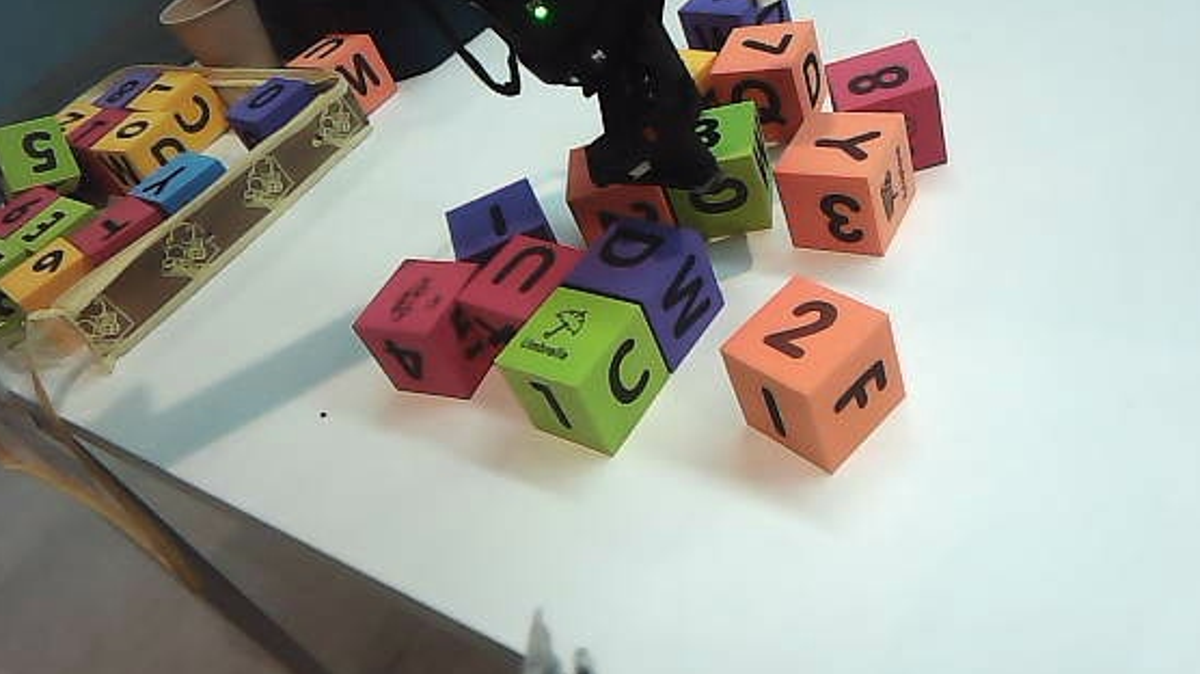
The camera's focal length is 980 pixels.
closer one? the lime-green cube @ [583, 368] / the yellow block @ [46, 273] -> The lime-green cube.
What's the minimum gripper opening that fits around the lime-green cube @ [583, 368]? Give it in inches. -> I'd put it at 2.7 inches.
